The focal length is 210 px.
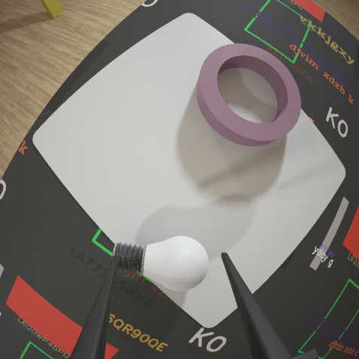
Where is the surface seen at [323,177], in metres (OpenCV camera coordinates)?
(0.167, -0.003, 0.210)

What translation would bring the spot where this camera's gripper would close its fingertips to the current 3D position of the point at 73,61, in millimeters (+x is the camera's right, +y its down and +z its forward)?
(-606, -755, 869)

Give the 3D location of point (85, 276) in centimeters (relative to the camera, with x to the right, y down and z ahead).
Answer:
(-9.3, 9.9, 18.6)

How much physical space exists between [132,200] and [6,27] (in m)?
1.986

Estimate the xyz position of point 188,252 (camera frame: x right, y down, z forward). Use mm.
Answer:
(7, 54, 153)

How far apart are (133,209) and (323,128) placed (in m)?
0.237

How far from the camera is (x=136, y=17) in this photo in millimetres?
211

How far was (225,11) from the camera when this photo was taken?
0.221 metres

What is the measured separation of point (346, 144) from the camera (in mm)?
218

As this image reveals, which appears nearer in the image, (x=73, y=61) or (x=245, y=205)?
(x=245, y=205)

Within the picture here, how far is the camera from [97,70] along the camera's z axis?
0.202 meters

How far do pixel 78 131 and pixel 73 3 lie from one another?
1637mm

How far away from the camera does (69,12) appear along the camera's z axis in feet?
3.416

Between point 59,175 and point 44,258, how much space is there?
90mm

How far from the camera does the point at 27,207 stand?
0.186m

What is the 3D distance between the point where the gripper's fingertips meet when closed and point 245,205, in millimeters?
94

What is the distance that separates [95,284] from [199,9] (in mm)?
348

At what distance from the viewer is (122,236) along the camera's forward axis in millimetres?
191

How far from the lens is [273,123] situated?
184 millimetres

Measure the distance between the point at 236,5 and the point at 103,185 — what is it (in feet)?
0.960

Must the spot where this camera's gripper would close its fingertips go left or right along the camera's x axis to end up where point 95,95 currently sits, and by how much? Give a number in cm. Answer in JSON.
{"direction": "left", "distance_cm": 8.0}

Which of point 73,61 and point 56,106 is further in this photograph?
point 73,61

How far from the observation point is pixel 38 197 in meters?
0.188
